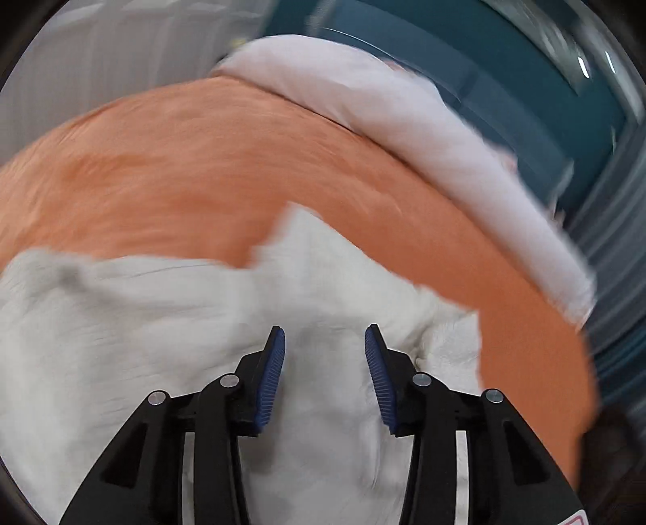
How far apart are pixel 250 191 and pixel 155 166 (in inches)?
4.74

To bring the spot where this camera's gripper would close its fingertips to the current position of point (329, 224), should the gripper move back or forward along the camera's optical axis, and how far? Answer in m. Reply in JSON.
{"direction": "forward", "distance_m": 0.148}

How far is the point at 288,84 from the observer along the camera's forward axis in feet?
1.722

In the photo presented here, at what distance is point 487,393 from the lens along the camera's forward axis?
0.064 meters

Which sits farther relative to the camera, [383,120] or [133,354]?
[383,120]

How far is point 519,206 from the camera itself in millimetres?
493

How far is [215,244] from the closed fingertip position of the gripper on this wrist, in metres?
0.128

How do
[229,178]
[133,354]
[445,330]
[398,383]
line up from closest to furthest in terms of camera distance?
1. [398,383]
2. [133,354]
3. [445,330]
4. [229,178]

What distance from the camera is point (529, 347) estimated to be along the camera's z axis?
12.83 inches

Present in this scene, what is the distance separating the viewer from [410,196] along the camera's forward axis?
0.436 metres

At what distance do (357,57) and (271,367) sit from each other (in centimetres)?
72.8

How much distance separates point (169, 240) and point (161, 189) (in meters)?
0.073

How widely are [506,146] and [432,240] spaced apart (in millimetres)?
1305

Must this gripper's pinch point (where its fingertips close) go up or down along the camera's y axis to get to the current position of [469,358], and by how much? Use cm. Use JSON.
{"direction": "down", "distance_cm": 3.9}

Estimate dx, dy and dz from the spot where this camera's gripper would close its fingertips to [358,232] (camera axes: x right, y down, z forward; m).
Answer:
(0.041, -0.082, 0.163)

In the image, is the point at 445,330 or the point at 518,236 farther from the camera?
the point at 518,236

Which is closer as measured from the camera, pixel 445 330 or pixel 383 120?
pixel 445 330

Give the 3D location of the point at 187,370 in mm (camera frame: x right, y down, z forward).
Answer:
(-68, 49, 105)

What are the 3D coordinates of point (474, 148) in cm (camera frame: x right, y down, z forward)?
(37.6, -31.0, 48.9)

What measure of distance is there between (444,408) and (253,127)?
446mm

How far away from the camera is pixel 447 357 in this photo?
0.171m

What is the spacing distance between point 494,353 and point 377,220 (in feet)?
0.811

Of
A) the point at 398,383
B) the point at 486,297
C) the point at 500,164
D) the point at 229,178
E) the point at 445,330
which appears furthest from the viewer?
the point at 500,164

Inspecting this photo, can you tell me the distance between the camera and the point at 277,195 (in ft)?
0.896

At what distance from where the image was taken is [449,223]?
447mm

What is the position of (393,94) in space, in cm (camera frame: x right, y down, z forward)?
(16.9, -43.4, 48.3)

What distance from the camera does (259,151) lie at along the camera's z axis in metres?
0.320
